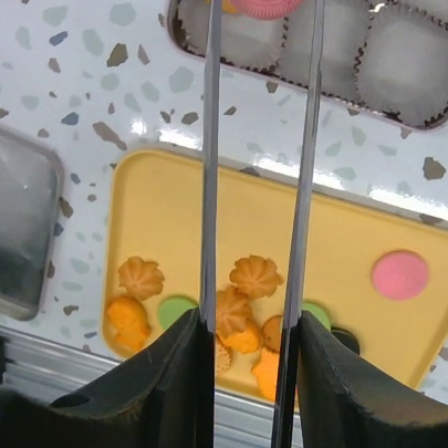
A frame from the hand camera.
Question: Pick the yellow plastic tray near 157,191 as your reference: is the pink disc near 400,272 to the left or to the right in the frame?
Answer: Right.

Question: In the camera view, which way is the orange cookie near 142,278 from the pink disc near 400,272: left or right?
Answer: Left.

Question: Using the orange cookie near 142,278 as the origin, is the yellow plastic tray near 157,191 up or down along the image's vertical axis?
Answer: Up.

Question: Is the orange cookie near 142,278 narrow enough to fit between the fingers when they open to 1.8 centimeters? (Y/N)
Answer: N.

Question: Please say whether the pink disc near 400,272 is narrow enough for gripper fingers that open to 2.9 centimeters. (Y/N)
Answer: N.

